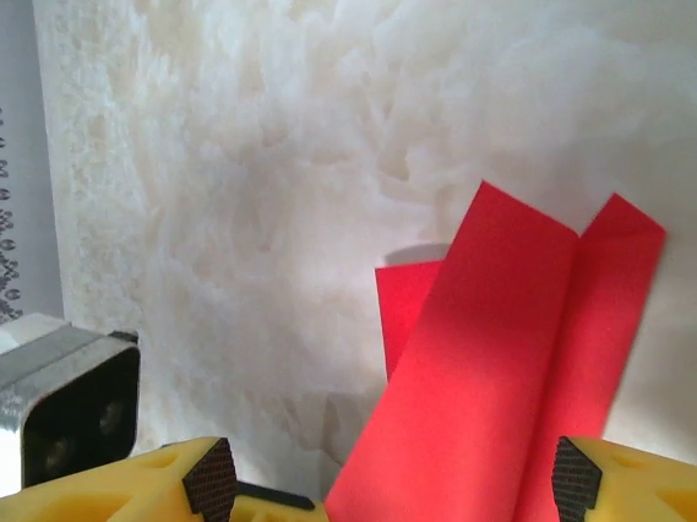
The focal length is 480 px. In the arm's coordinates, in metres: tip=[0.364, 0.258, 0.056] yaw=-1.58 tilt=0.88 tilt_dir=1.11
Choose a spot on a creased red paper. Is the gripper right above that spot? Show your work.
Creased red paper: pixel (502, 371)
Where the gripper would land: (486, 420)
Gap right in the picture ≈ 0.003 m
Gap up in the picture ≈ 0.012 m
Picture right, in the arm's axes = (cos(yaw), sin(yaw)) = (cos(-1.58), sin(-1.58)) = (-0.009, -1.000)
Picture up, in the arm's axes = (-sin(yaw), cos(yaw)) = (1.000, -0.009)
Move = gap right × picture right + gap up × picture up = 0.003 × (-0.009, -1.000) + 0.012 × (1.000, -0.009) = (0.012, -0.003) m
New position = tip + move = (0.364, 0.258) + (0.012, -0.003) = (0.376, 0.255) m
Length of the move = √(0.012² + (-0.003)²) = 0.012 m
Lined up (within 0.02 m)? 0.012 < 0.02, so yes
